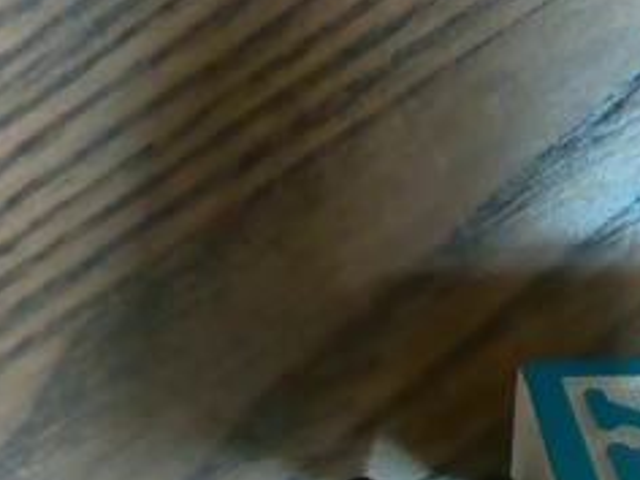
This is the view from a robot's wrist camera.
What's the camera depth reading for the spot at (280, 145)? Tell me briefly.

The spot at (280, 145) sits 8.9cm from the camera.

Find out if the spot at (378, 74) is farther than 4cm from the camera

Yes

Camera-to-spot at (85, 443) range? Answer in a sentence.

The distance between the lens and the spot at (85, 443) is 10.4cm.

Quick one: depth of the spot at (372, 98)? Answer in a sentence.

From where the picture was taken, the spot at (372, 98) is about 8.6cm away.

